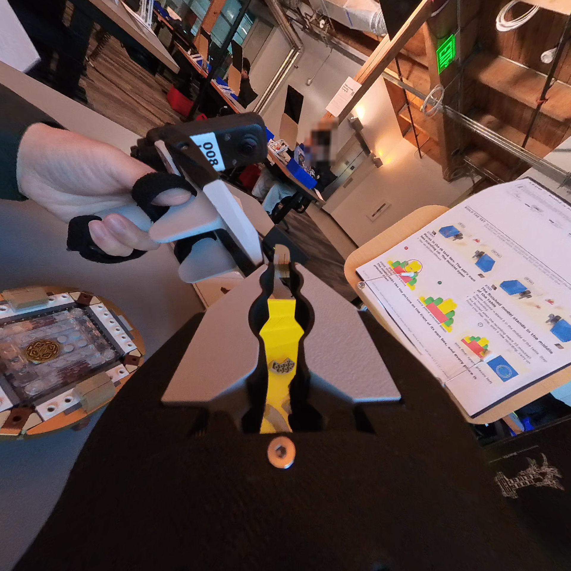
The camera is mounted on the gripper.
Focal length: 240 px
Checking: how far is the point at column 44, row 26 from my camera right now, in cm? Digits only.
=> 111.2
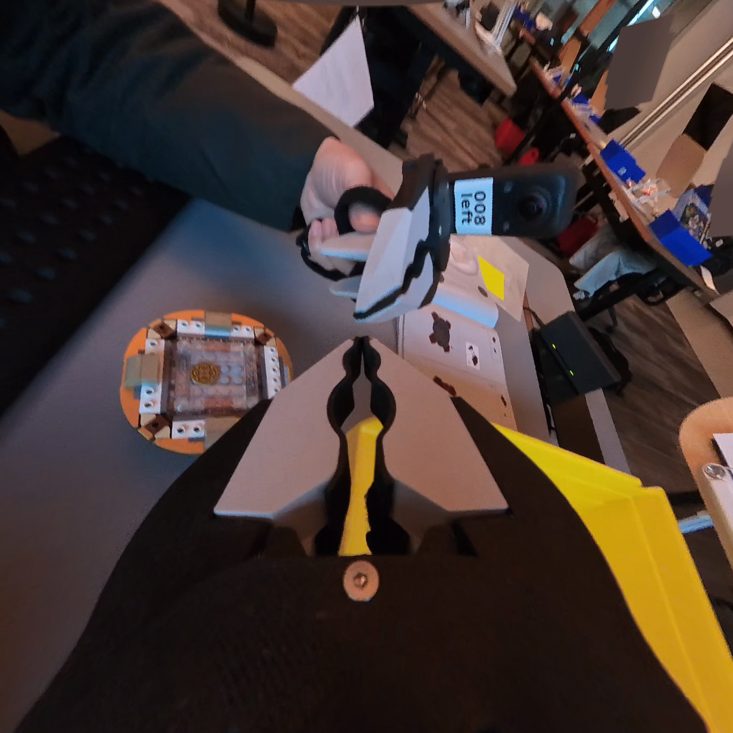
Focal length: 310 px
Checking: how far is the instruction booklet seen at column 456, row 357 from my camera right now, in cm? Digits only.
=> 39.3
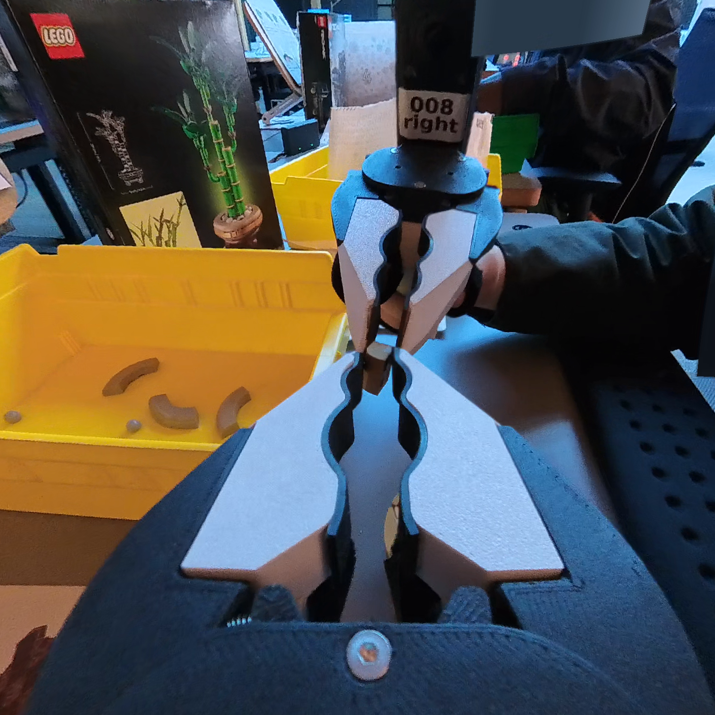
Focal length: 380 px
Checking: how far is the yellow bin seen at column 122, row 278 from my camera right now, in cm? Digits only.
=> 37.3
